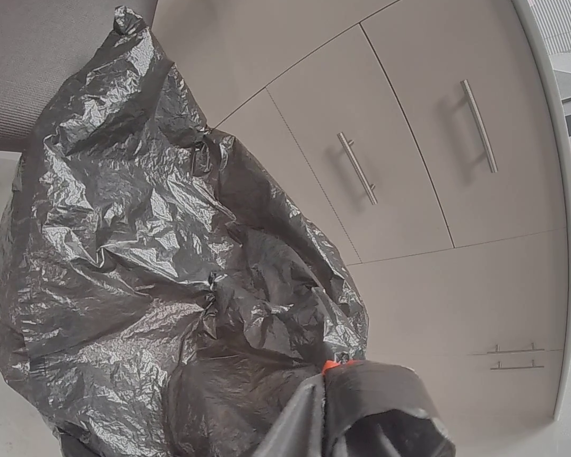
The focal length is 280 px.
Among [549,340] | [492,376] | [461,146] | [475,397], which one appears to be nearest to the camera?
[461,146]

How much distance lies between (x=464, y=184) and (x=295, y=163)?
341 millimetres

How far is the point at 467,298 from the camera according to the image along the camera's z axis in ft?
1.72

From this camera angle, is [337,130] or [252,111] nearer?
[337,130]

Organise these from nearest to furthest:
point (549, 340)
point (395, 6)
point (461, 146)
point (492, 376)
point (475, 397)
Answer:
point (395, 6), point (461, 146), point (549, 340), point (492, 376), point (475, 397)

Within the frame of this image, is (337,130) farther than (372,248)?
No

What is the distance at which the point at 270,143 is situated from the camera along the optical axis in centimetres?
59.6

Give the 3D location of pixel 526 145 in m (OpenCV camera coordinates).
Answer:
(0.367, -0.135, 0.320)

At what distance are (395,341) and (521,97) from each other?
695 millimetres

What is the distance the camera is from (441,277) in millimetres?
536

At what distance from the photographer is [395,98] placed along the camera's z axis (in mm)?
406

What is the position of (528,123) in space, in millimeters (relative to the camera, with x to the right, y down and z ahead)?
(358, -165, 303)

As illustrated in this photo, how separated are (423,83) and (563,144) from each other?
23.7 centimetres

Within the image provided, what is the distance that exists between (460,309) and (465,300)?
33 mm

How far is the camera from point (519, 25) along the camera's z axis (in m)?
0.24

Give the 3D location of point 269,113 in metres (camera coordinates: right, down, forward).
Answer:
(-0.037, -0.240, 0.554)

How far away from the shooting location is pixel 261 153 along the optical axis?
62.5 centimetres

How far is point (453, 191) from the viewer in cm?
43.1

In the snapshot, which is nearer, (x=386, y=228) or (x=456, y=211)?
(x=456, y=211)

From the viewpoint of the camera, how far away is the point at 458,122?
369mm

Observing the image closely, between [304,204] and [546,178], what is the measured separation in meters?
0.49

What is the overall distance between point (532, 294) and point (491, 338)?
7.13 inches

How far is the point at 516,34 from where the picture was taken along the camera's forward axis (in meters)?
0.25
